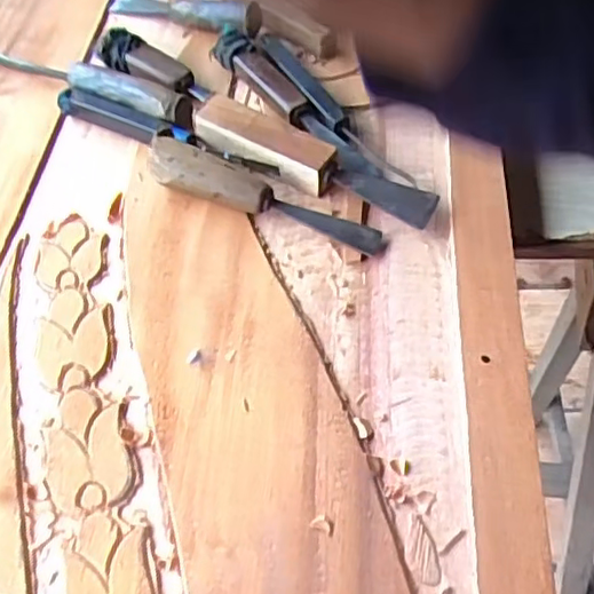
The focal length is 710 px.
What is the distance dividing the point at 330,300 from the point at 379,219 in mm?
83

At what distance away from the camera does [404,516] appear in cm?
43.1

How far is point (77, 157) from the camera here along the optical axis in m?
0.630

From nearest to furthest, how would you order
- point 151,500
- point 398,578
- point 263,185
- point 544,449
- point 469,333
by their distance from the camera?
1. point 398,578
2. point 151,500
3. point 469,333
4. point 263,185
5. point 544,449

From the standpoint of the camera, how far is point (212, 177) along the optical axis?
0.563 meters

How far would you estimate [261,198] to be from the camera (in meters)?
0.560

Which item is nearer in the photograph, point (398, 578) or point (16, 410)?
point (398, 578)

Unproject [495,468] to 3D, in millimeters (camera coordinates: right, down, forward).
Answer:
(123, 107, 440)

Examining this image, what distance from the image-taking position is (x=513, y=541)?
0.412 meters

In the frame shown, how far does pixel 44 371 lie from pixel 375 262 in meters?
0.256

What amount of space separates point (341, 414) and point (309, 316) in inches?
3.23

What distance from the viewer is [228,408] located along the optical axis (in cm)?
47.8

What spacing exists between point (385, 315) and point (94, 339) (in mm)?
213

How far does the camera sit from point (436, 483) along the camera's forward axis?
0.442m

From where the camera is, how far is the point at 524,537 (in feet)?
1.357

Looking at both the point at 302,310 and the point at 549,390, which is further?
the point at 549,390

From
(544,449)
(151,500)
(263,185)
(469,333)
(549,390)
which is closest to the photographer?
(151,500)

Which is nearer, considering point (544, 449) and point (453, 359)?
point (453, 359)

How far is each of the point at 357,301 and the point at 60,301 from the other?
22.5cm

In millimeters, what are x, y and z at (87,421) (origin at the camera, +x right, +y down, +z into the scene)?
(-141, 84, 481)

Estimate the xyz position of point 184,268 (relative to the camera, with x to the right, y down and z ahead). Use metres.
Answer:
(-0.087, -0.022, 0.550)

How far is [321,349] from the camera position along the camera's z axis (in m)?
0.501

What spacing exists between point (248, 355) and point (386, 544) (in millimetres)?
157
